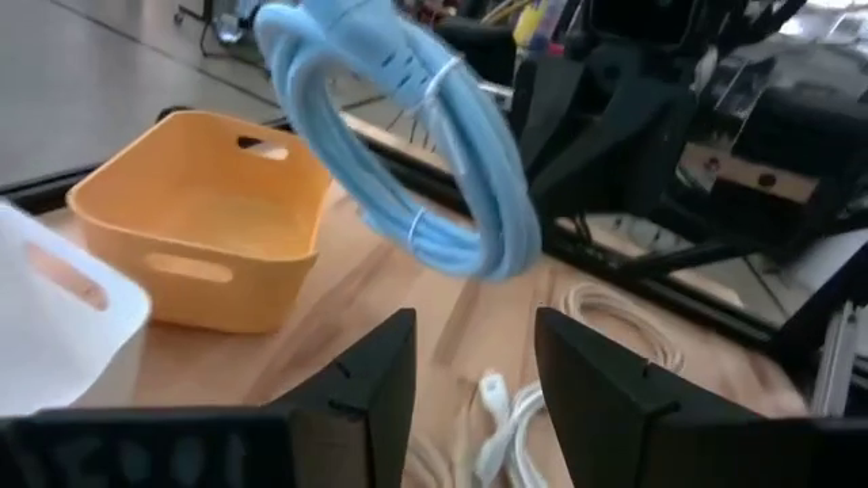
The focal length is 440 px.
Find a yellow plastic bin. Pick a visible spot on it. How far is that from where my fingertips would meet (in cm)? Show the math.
Where the fingertips would meet: at (478, 325), depth ≈ 11.0 cm
Yellow plastic bin: at (197, 209), depth ≈ 39.8 cm
Ahead = object depth - fingertip depth = 39.8 - 11.0 = 28.8 cm
Right of the fingertips ≈ -23.0 cm
Down from the fingertips ≈ -5.5 cm
Straight-line distance = sqrt(ahead^2 + right^2 + down^2) = sqrt(28.8^2 + (-23.0)^2 + (-5.5)^2) = 37.3 cm
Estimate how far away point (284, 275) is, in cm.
27.7
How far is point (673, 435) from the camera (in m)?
0.05
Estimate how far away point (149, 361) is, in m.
0.27
